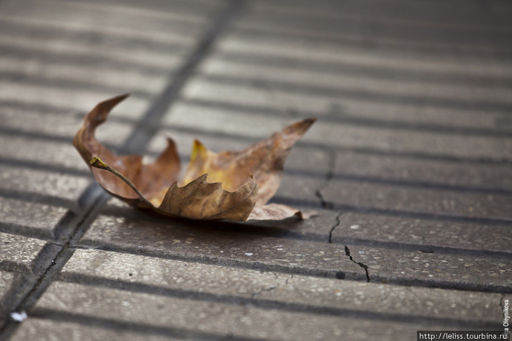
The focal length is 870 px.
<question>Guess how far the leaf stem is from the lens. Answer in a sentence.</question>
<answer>Along the camera's viewing axis, the leaf stem is 42.4 centimetres out.</answer>
